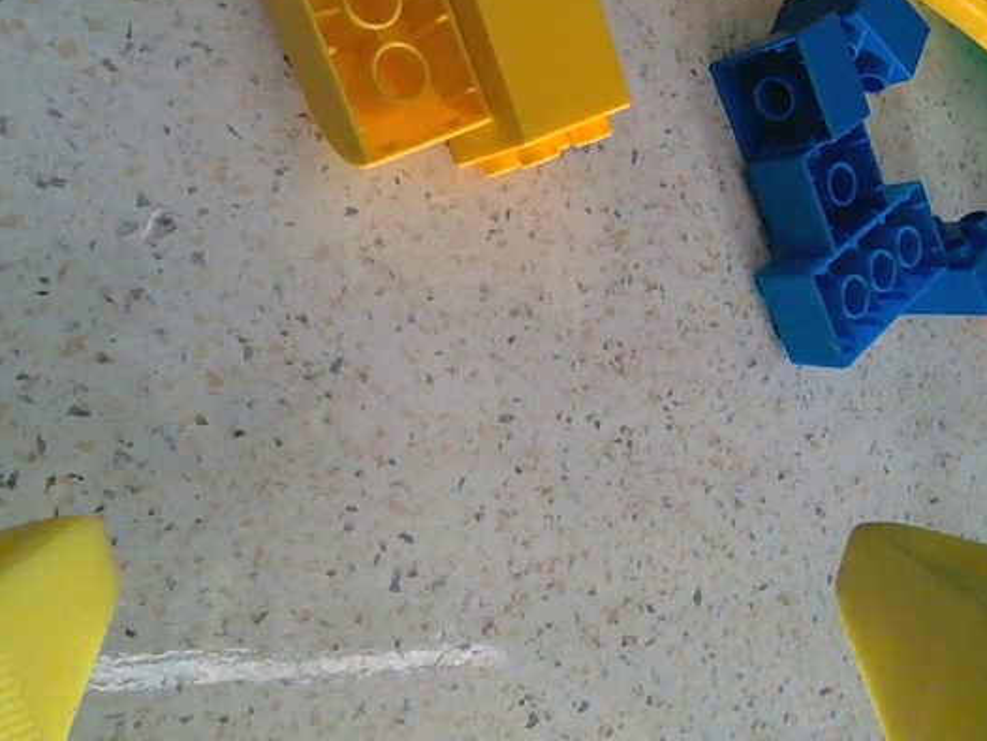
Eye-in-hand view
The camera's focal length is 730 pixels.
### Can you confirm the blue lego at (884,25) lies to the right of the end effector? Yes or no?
yes

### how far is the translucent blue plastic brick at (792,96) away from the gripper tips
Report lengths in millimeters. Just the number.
169

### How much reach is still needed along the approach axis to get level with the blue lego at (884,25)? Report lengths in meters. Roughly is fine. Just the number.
0.16

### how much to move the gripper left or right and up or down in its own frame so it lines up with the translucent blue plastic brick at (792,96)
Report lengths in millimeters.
89 right, 28 up

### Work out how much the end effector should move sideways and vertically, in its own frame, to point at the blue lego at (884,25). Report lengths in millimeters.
119 right, 45 up

